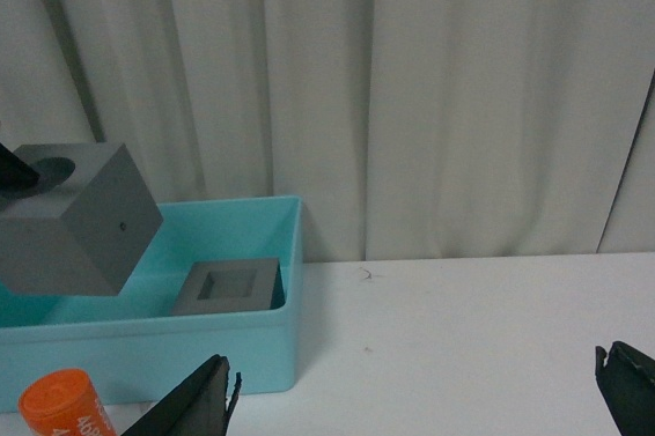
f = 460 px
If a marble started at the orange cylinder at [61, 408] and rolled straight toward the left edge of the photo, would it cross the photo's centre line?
no

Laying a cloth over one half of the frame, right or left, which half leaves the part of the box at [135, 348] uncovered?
right

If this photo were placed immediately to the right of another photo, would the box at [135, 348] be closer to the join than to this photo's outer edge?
yes

